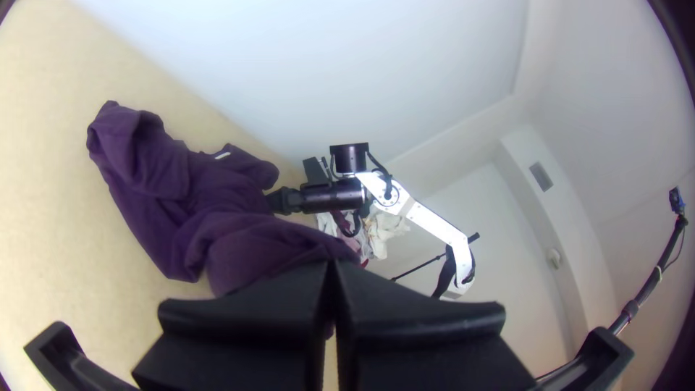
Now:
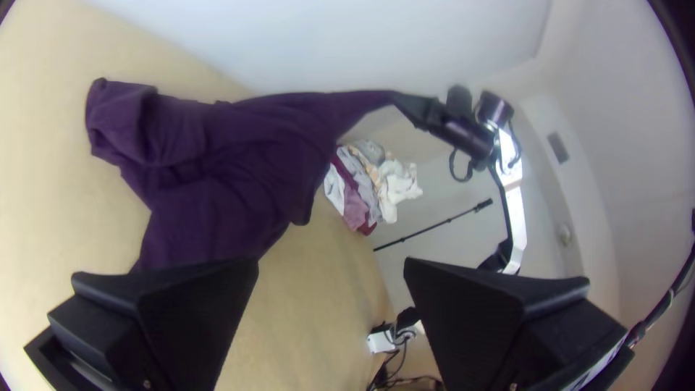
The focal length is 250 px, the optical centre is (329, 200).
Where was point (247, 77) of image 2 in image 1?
[247, 123]
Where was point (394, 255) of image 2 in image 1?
hidden
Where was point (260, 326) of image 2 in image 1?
hidden
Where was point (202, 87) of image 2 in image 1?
[212, 128]
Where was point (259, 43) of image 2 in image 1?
[260, 92]
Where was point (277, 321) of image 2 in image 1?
hidden
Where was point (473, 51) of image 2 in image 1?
[452, 94]
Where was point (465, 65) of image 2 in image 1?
[445, 108]
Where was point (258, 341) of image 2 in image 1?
hidden
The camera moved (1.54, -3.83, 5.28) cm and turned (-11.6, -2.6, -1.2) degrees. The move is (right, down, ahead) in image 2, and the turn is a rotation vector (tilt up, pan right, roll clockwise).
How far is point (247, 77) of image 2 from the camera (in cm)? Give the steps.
Match in image 1: (247, 123)
Lens distortion: too large to triangulate
Depth ≈ 63.1 cm
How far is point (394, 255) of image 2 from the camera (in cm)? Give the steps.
Match in image 1: hidden, so can't triangulate
Depth ≈ 189.0 cm
